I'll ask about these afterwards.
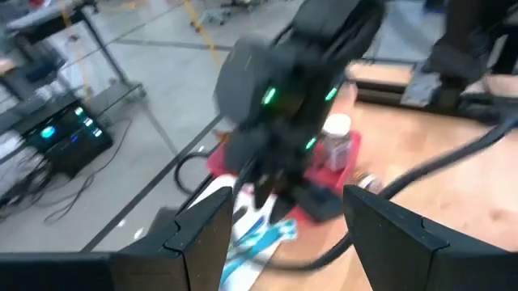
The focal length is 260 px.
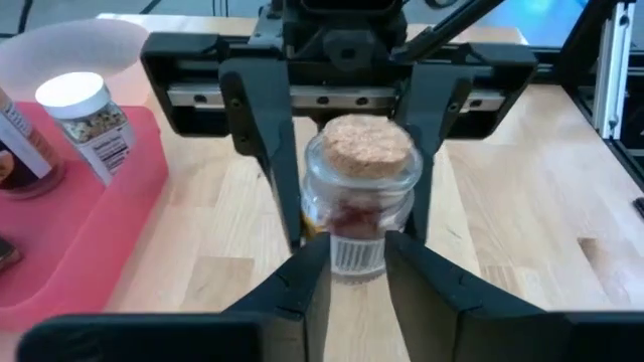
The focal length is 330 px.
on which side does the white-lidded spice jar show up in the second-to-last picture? right
